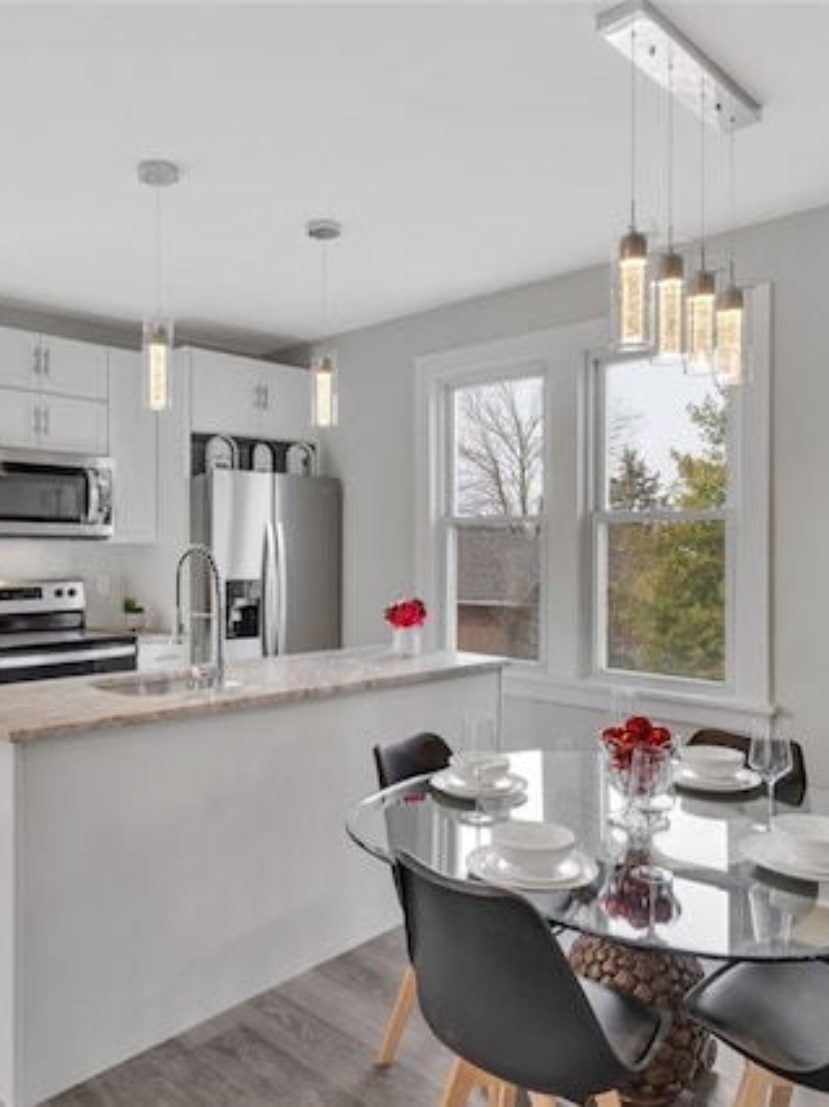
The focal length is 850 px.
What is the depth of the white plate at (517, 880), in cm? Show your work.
Edges: (466, 867), (598, 872)
True size ~ 26.3 cm
Size in pixels = sqrt((598 - 466)**2 + (872 - 867)**2) = 132 px
Depth = focal length * true size / size in pixels = 850 * 26.3 / 132 = 169.4 cm
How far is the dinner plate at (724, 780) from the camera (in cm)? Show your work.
Edges: (673, 778), (763, 783)
True size ~ 23.9 cm
Size in pixels = sqrt((763 - 673)**2 + (783 - 778)**2) = 90 px
Depth = focal length * true size / size in pixels = 850 * 23.9 / 90 = 225.7 cm
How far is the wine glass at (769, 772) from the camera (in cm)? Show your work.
Edges: (772, 711), (771, 828)
True size ~ 26.8 cm
Size in pixels = sqrt((772 - 771)**2 + (828 - 711)**2) = 117 px
Depth = focal length * true size / size in pixels = 850 * 26.8 / 117 = 194.7 cm
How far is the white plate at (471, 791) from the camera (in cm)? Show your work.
Edges: (429, 785), (525, 787)
True size ~ 24.9 cm
Size in pixels = sqrt((525 - 429)**2 + (787 - 785)**2) = 96 px
Depth = focal length * true size / size in pixels = 850 * 24.9 / 96 = 220.5 cm
